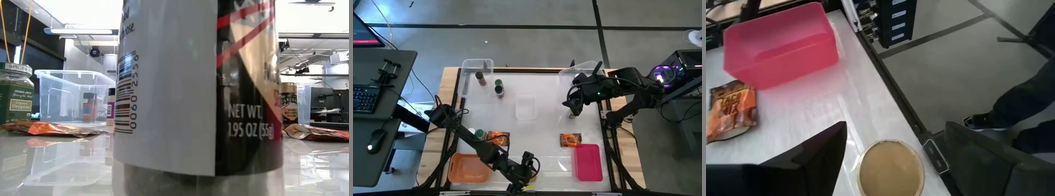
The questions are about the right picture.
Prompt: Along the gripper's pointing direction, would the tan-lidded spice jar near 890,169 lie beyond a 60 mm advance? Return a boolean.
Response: False

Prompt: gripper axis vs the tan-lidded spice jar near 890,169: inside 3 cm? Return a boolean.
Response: False

